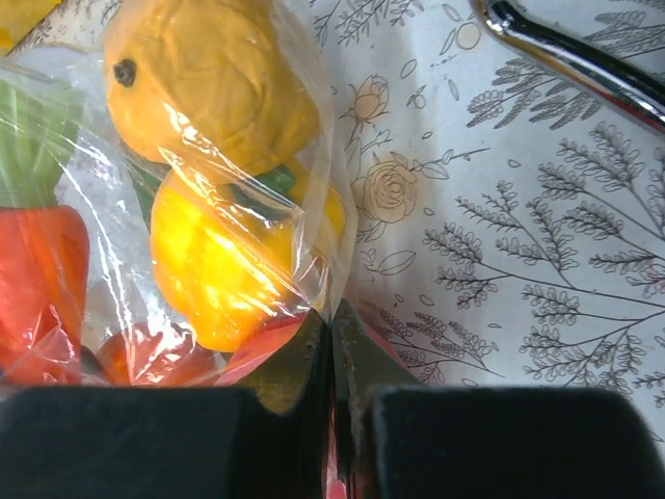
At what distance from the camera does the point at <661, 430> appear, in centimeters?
About 13.9 centimeters.
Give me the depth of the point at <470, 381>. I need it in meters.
About 0.179 meters.
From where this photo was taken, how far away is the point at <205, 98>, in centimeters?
About 14.4 centimeters.
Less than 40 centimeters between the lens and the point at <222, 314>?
Yes.
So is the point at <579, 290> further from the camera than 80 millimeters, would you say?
Yes.
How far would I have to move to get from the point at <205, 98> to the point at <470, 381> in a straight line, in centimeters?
About 14.4 centimeters.
